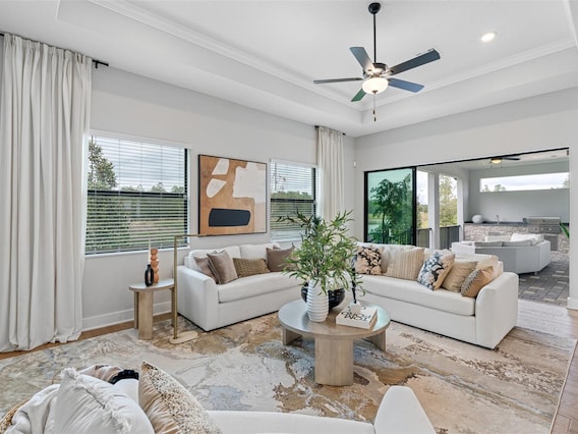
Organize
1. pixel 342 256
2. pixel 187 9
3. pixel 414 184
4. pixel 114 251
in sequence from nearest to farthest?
pixel 342 256 < pixel 187 9 < pixel 114 251 < pixel 414 184

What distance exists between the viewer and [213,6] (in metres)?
3.01

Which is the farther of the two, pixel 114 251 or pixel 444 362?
pixel 114 251

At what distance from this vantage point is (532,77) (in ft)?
12.4

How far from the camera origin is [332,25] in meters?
3.26

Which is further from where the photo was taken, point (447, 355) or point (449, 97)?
point (449, 97)

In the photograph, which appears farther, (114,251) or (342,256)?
(114,251)

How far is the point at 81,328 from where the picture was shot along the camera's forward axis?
11.2 ft

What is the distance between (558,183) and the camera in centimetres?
825

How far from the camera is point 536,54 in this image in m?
3.73

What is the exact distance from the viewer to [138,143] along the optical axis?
390cm

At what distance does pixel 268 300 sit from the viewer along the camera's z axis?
12.9ft

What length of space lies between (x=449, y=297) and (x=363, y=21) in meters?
2.93

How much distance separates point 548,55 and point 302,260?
3931mm

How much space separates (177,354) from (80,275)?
56.4 inches

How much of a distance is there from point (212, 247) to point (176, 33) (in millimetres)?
2641

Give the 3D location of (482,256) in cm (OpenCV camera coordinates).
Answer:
(217, 44, 345)

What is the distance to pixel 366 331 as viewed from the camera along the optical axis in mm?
2396

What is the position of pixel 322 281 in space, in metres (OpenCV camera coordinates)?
(0.27, 0.53, 2.55)

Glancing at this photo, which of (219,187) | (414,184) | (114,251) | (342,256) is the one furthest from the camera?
(414,184)

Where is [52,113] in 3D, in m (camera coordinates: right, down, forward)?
(-2.36, -1.03, 3.20)

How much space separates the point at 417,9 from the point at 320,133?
2977 mm

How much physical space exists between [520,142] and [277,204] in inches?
147
